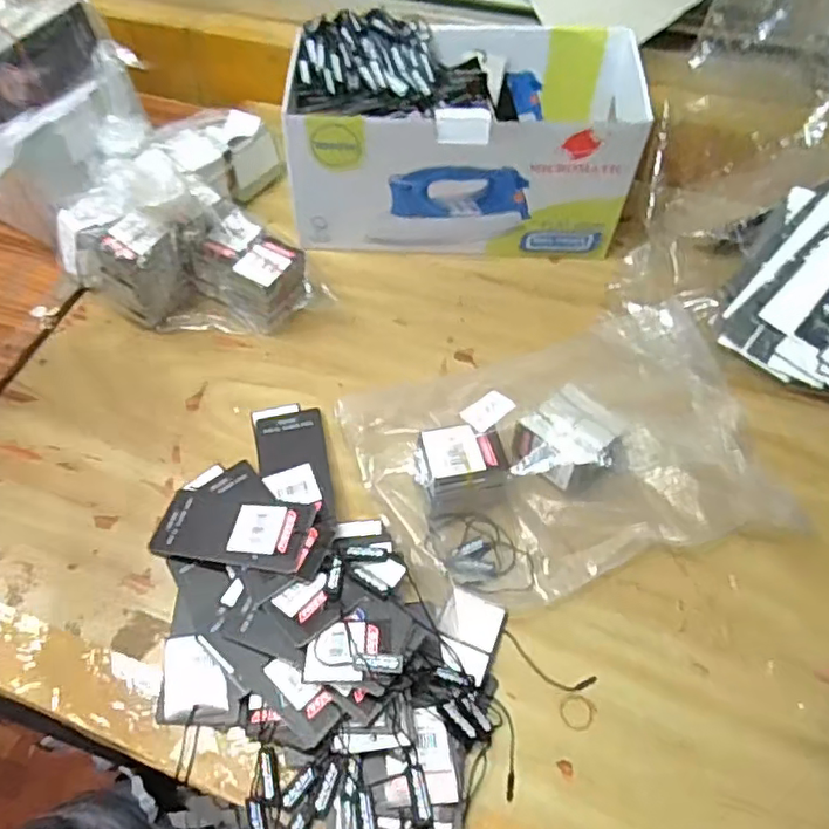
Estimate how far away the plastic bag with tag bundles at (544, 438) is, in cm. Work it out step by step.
Edge pixels: (387, 522), (740, 408)
Actual size ≈ 25.2 cm
Size in the image = √((740 − 387)² + (522 − 408)²) = 371 px
Focal length ≈ 700 px
Distance = focal length × actual size / size in the image = 700 × 25.2 / 371 = 47.5 cm
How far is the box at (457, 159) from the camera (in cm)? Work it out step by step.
Edge pixels: (283, 122), (649, 134)
Actual size ≈ 31.1 cm
Size in the image = √((649 − 283)² + (134 − 122)²) = 366 px
Distance = focal length × actual size / size in the image = 700 × 31.1 / 366 = 59.5 cm
